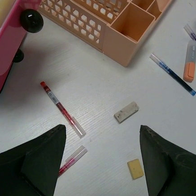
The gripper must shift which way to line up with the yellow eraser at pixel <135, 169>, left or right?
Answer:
Right
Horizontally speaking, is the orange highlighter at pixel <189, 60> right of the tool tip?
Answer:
Yep
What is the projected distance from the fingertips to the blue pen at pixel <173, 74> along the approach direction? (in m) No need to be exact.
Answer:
0.25 m
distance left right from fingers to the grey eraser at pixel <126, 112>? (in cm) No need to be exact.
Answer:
Right 4 cm
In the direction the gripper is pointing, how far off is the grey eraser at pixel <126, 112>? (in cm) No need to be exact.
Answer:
15 cm
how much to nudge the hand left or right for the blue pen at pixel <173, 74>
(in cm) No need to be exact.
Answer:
Right 16 cm
